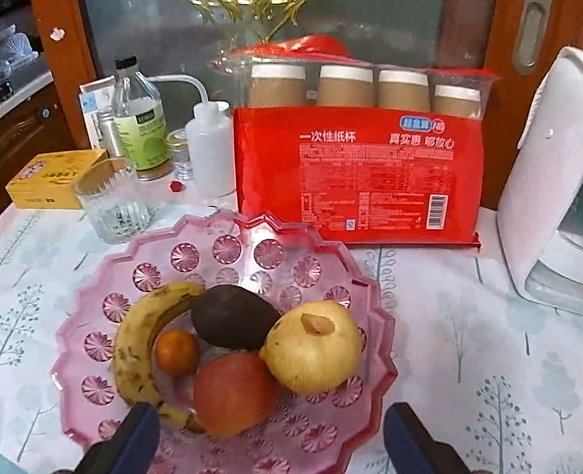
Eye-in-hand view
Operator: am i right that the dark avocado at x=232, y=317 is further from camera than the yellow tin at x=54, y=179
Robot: no
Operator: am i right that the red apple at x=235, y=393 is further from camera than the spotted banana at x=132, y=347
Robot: no
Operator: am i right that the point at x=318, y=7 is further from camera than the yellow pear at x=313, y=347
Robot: yes
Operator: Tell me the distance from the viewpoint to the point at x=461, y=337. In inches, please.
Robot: 13.1 inches
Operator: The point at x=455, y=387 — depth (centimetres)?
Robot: 29.1 centimetres
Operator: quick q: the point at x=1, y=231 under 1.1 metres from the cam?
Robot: yes
